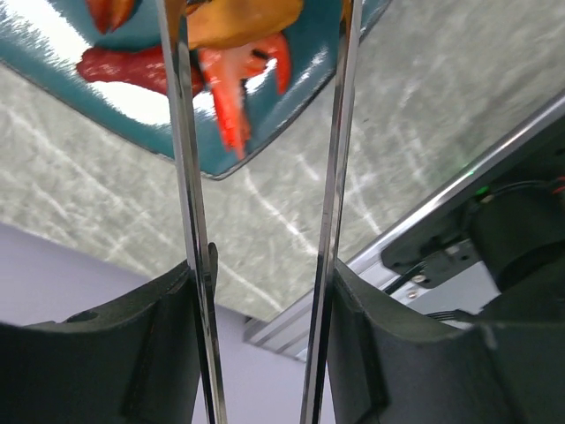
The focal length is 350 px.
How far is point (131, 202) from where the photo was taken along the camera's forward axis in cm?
27.2

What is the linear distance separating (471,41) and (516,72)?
0.036 meters

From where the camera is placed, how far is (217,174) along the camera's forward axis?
0.727 feet

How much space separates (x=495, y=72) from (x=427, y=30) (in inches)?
2.02

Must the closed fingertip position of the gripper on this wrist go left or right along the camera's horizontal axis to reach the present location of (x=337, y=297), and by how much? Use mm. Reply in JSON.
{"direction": "right", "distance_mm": 22}

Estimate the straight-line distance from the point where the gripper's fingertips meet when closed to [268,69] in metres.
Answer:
0.100

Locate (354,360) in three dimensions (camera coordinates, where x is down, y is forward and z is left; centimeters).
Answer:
(3.3, 7.7, -1.6)

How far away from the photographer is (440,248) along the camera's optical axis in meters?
0.288

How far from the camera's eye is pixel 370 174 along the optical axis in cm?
25.1

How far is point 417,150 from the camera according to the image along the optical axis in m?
0.237

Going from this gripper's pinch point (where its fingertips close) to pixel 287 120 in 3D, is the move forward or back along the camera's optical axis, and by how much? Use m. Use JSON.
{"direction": "forward", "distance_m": 0.053}

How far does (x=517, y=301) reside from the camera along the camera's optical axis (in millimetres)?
180

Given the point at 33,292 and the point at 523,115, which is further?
the point at 33,292

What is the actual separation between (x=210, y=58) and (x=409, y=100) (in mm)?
122

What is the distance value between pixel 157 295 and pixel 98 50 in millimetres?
149

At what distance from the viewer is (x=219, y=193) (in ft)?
0.867

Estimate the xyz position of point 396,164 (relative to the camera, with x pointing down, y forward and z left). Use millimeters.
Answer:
(-35, 245, -82)

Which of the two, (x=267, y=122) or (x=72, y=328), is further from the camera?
(x=267, y=122)

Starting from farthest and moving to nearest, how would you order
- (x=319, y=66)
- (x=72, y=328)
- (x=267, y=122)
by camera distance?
(x=267, y=122) → (x=319, y=66) → (x=72, y=328)

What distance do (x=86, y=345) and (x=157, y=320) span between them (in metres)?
0.029

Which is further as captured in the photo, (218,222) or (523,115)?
(218,222)

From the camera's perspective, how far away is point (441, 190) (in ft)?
0.848

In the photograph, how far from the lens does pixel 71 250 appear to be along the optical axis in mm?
329

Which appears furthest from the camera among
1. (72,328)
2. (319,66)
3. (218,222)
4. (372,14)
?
(218,222)

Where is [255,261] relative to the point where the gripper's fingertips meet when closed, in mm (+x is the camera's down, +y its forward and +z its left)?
(26, 169, 18)

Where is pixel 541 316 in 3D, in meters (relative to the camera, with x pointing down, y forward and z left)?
(0.049, 0.164, -0.125)

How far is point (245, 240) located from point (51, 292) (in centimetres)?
18.3
